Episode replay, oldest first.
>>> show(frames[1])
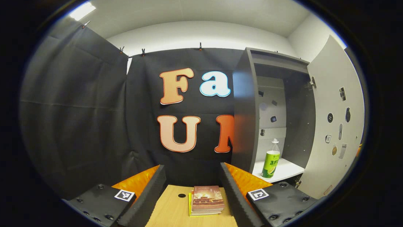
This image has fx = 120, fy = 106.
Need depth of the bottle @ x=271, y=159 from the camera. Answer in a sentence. Looking through the camera, the bottle @ x=271, y=159 is about 393mm away.
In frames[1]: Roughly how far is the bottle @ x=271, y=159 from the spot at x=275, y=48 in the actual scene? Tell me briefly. Straight-line distance, the bottle @ x=271, y=159 to the spot at x=275, y=48: 1658mm.
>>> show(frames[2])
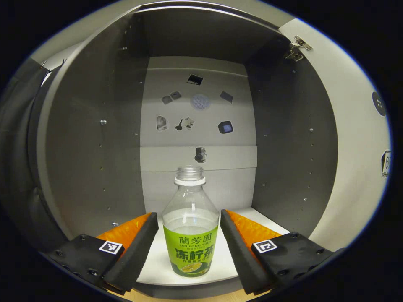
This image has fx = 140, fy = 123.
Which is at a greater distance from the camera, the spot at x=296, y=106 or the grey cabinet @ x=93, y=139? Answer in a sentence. Out of the spot at x=296, y=106 and the grey cabinet @ x=93, y=139, the one further from the camera is the spot at x=296, y=106.
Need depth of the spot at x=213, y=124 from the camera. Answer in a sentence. The spot at x=213, y=124 lies at roughly 396mm from the camera.
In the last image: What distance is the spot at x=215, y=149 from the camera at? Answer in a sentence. The spot at x=215, y=149 sits 387mm from the camera.
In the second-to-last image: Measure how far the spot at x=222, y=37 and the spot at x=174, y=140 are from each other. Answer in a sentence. Going straight from the spot at x=222, y=37 to the spot at x=174, y=140 covers 1426mm.
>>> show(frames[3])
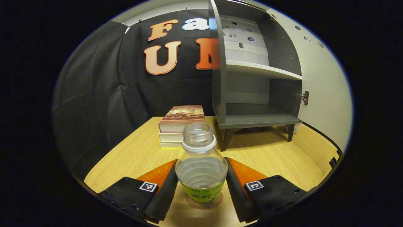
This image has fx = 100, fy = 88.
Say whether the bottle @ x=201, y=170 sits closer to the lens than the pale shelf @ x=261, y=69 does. yes
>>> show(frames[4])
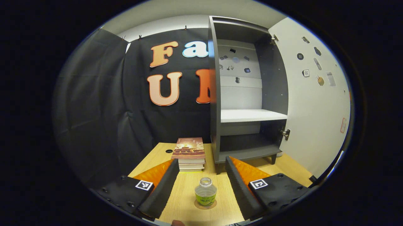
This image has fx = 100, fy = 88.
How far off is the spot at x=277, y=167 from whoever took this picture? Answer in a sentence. The scene depth at the spot at x=277, y=167 is 387mm.
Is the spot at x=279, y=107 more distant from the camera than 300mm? yes
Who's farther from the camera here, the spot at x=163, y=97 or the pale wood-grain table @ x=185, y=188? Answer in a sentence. In this photo, of the spot at x=163, y=97 and the pale wood-grain table @ x=185, y=188, the more distant one is the spot at x=163, y=97.
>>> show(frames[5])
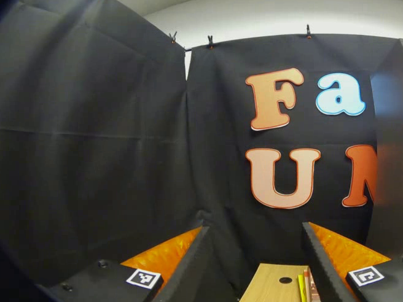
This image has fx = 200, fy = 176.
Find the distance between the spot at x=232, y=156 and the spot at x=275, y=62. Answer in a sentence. The distance of the spot at x=232, y=156 from the spot at x=275, y=62 is about 592mm.
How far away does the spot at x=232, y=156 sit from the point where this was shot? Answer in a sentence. The camera sees the spot at x=232, y=156 at a depth of 970mm.
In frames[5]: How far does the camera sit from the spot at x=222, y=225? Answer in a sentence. The spot at x=222, y=225 appears at a camera distance of 964mm.
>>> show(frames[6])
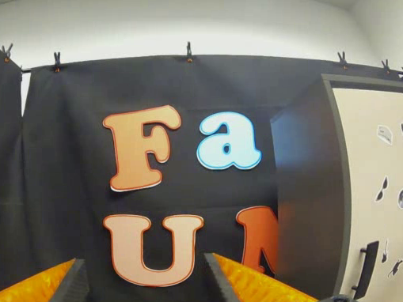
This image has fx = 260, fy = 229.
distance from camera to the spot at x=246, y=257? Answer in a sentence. Measured from the camera, the spot at x=246, y=257 is 793mm away.
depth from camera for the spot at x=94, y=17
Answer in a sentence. Seen from the camera, the spot at x=94, y=17 lies at a depth of 1323mm.
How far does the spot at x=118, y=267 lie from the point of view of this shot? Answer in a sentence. The distance between the lens and the spot at x=118, y=267 is 770mm.
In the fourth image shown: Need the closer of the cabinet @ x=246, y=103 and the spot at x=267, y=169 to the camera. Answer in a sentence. Of the cabinet @ x=246, y=103 and the spot at x=267, y=169, the camera is closer to the spot at x=267, y=169.
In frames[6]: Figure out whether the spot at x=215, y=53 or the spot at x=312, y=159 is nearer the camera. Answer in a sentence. Of the spot at x=312, y=159 and the spot at x=215, y=53, the lower depth value goes to the spot at x=312, y=159.
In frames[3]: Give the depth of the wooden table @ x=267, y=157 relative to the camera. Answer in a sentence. From the lens, the wooden table @ x=267, y=157 is about 282mm away.
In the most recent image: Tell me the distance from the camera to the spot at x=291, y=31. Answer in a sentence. The distance from the camera to the spot at x=291, y=31 is 1512mm.
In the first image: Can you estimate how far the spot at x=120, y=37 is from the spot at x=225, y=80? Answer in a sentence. The Euclidean distance from the spot at x=225, y=80 to the spot at x=120, y=37 measures 2069mm.
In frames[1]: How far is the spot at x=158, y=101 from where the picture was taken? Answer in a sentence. The photo places the spot at x=158, y=101 at a depth of 887mm.
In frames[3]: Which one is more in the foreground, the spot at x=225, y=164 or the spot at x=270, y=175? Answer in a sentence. Of the spot at x=225, y=164 and the spot at x=270, y=175, the one in front from the camera's view is the spot at x=225, y=164.
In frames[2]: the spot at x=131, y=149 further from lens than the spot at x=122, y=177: yes
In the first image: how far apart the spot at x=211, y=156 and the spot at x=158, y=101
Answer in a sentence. In the real scene, the spot at x=211, y=156 and the spot at x=158, y=101 are separated by 645mm, point to point.
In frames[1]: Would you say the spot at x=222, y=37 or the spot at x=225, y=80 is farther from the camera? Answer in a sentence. Between the spot at x=222, y=37 and the spot at x=225, y=80, the one lying at greater depth is the spot at x=222, y=37.
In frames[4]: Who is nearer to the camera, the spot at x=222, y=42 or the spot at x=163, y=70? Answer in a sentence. When the spot at x=222, y=42 and the spot at x=163, y=70 are compared by distance to the camera, the closer is the spot at x=222, y=42.
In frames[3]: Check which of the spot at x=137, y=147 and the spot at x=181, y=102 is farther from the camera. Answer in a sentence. In terms of distance to the camera, between the spot at x=137, y=147 and the spot at x=181, y=102 the larger belongs to the spot at x=181, y=102.
